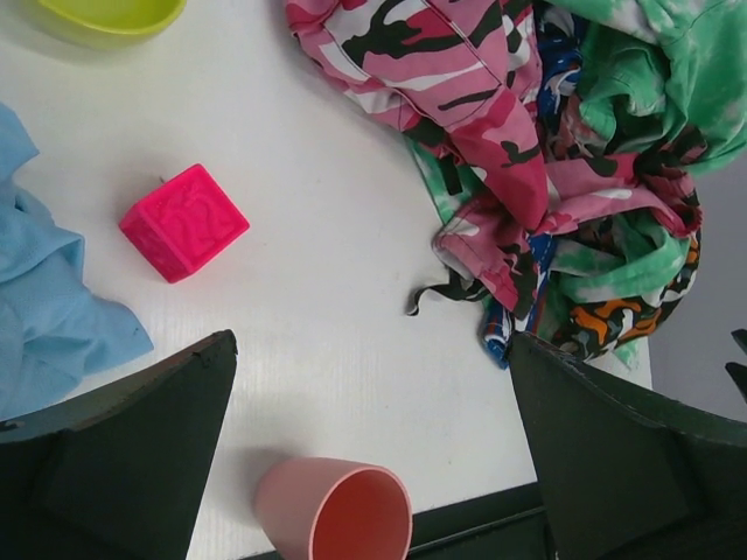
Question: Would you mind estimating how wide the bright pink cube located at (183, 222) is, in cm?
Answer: about 6.9 cm

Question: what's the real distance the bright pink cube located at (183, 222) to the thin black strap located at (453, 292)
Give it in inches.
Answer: about 11.5 in

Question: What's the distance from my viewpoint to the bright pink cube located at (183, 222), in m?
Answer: about 0.278 m

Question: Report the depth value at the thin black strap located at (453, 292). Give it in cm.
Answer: about 48.8 cm

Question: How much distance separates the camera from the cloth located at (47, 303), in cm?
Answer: about 22.9 cm

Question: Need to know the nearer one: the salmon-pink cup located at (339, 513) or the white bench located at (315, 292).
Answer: the salmon-pink cup

